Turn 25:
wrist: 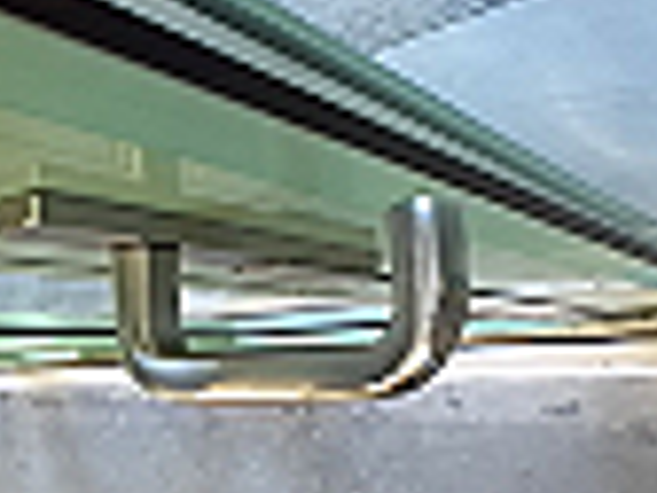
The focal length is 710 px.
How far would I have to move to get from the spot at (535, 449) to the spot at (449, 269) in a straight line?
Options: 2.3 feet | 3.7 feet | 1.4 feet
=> 3.7 feet
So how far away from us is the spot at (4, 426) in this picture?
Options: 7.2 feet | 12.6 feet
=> 7.2 feet
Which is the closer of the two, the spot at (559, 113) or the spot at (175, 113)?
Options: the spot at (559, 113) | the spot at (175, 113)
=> the spot at (175, 113)
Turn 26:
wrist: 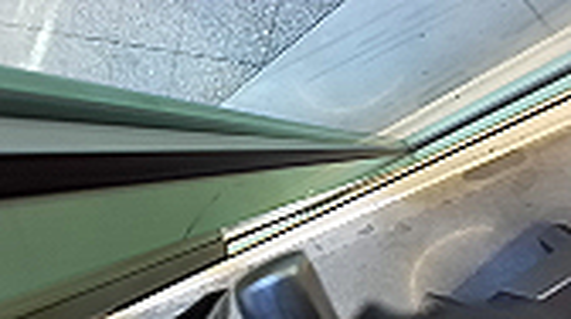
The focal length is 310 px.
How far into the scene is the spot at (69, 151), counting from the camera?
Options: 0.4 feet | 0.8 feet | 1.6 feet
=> 0.4 feet
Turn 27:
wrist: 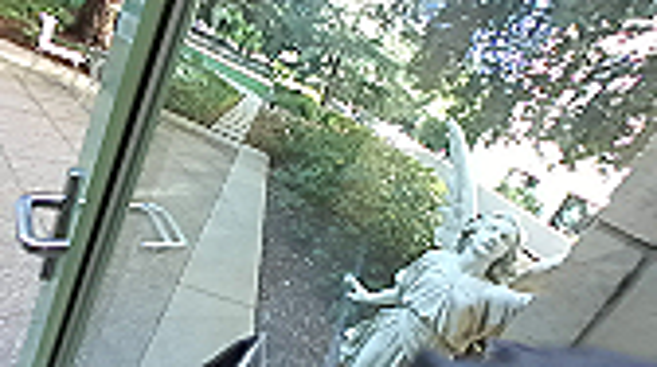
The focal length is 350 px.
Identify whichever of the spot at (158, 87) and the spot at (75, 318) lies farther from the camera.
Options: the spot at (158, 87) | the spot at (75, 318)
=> the spot at (75, 318)
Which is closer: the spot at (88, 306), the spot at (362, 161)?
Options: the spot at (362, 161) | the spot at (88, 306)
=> the spot at (362, 161)
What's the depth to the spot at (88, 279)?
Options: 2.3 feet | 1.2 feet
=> 2.3 feet
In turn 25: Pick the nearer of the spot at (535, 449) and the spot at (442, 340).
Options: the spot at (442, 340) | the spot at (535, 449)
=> the spot at (442, 340)
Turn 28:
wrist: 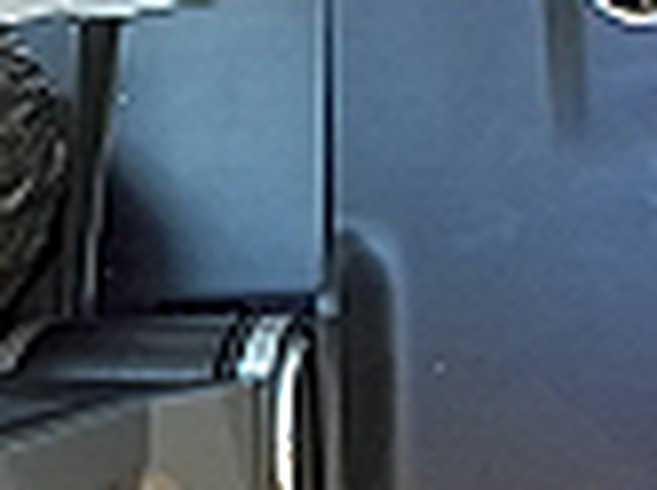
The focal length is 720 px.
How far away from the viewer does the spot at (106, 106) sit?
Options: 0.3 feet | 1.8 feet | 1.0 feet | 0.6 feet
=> 1.8 feet
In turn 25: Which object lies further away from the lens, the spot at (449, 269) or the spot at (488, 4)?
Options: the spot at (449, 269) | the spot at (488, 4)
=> the spot at (488, 4)
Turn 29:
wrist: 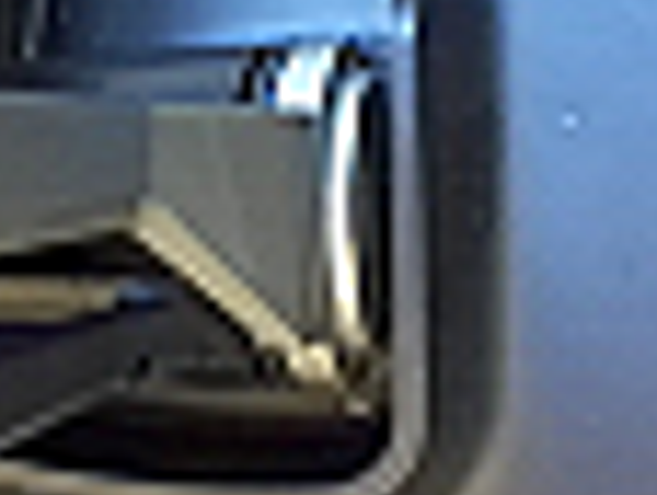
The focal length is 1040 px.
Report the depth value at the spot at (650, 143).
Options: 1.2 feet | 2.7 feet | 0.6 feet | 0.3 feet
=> 1.2 feet
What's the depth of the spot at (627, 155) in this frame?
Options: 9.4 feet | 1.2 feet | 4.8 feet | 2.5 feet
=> 1.2 feet
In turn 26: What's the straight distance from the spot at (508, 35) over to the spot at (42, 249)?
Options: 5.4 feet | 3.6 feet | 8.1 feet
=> 3.6 feet
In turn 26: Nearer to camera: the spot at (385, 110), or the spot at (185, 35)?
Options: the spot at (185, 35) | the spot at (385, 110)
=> the spot at (385, 110)
